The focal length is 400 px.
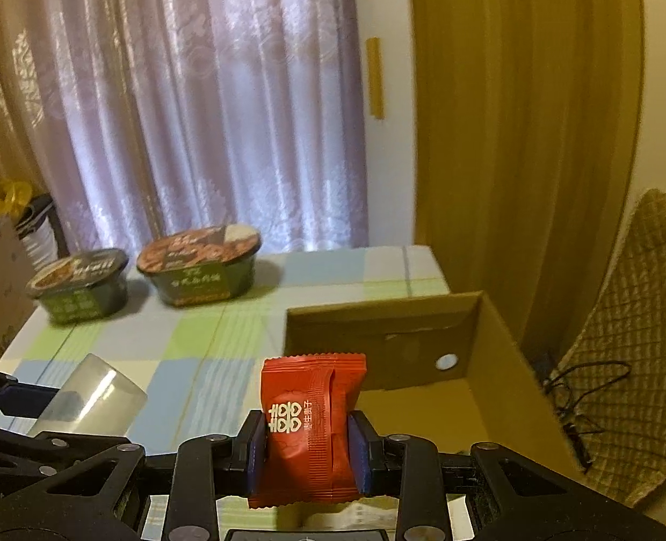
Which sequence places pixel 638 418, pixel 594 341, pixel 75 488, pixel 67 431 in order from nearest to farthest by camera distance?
pixel 75 488 → pixel 67 431 → pixel 638 418 → pixel 594 341

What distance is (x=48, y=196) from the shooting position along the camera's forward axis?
136.8 cm

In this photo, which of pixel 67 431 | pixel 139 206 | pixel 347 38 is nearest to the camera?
pixel 67 431

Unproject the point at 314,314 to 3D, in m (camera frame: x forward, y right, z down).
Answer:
(0.403, -0.019, 0.044)

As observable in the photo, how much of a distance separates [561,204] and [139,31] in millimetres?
1450

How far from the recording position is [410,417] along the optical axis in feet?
1.406

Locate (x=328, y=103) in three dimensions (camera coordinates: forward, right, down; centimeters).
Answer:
(137.7, -0.8, -61.2)

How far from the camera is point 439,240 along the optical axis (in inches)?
30.11

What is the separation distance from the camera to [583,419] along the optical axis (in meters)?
0.711

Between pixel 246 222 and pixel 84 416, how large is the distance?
149.2 cm

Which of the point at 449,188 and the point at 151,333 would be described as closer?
the point at 151,333

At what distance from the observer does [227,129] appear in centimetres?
142.5

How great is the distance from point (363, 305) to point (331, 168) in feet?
3.863

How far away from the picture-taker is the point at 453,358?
18.09 inches

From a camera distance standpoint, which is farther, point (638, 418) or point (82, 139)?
point (82, 139)

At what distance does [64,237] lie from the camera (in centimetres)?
146.7

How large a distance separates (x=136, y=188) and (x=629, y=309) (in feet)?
5.263

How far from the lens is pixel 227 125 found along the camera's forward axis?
1.418 metres

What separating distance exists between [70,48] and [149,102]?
1.420 feet

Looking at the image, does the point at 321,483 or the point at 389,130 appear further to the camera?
the point at 389,130

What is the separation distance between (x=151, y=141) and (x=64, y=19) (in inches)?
26.42

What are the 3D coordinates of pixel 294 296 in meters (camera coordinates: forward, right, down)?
(0.642, -0.062, 0.042)

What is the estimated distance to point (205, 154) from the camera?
1444mm
